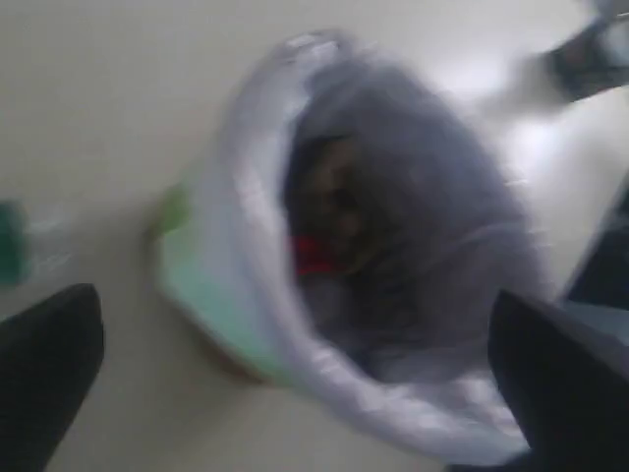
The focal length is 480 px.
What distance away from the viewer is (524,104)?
76.3 centimetres

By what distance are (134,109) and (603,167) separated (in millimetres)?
776

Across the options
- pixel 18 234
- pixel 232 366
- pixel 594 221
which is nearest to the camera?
pixel 18 234

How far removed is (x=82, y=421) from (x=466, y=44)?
0.673 m

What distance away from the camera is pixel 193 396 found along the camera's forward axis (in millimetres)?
408

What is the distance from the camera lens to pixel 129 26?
1.572 ft

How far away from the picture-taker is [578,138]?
0.825 meters

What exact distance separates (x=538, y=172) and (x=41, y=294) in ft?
2.158

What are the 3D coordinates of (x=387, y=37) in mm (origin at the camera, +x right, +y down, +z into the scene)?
(109, -257, 708)

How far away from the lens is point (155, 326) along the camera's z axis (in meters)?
0.407

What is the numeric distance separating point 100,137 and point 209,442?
27.7cm

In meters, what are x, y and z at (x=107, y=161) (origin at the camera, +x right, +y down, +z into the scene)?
(-0.179, -0.046, 0.426)

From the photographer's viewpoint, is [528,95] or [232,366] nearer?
[232,366]

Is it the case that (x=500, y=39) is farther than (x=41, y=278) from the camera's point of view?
Yes

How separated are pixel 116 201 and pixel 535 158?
1.955ft

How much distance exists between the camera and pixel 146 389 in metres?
0.389

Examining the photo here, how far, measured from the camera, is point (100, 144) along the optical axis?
42.8 cm

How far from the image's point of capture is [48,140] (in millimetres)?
404

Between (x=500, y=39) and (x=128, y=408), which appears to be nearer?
(x=128, y=408)

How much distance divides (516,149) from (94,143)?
566 mm

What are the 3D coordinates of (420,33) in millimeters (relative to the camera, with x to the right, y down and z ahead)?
(152, -254, 687)

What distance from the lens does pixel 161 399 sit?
394mm

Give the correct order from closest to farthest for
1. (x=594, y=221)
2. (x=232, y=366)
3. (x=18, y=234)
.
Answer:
1. (x=18, y=234)
2. (x=232, y=366)
3. (x=594, y=221)
